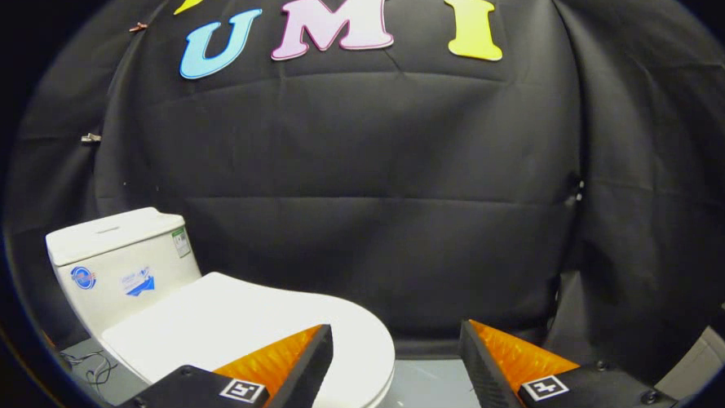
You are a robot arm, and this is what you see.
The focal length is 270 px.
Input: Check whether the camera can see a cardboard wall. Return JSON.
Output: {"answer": false}
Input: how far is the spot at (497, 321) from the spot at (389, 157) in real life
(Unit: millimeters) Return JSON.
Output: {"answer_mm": 674}
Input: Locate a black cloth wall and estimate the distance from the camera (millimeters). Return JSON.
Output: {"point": [375, 221], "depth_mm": 690}
